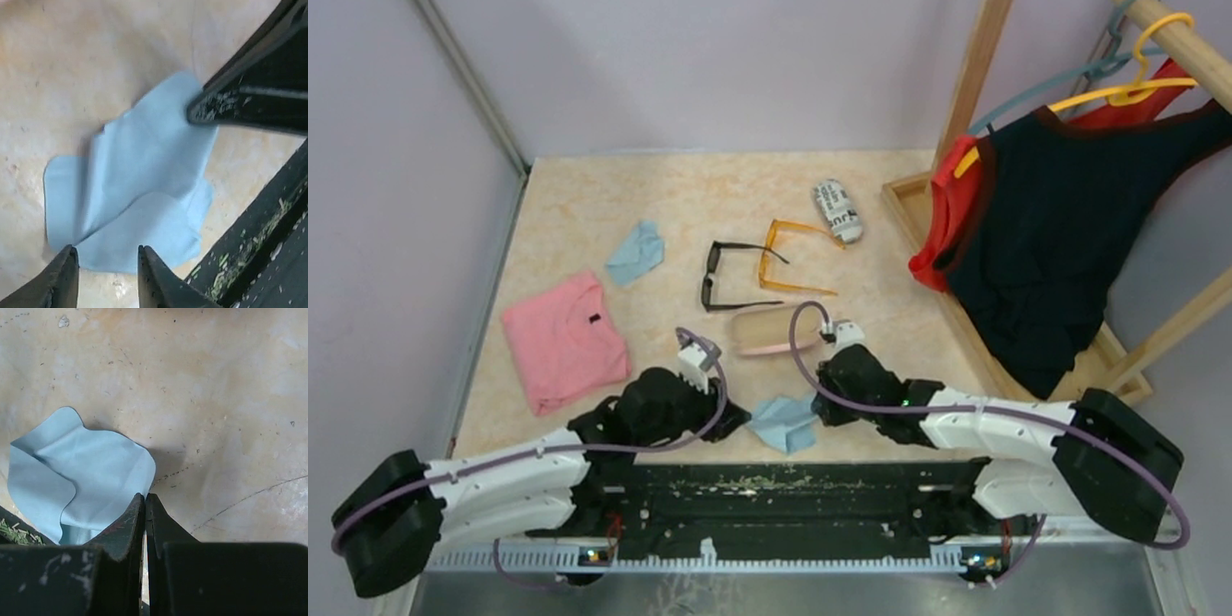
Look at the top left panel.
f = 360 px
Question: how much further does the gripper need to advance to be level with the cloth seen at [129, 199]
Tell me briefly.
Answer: Around 60 mm forward.

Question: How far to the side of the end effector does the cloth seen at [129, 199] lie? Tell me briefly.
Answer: Around 12 mm right.

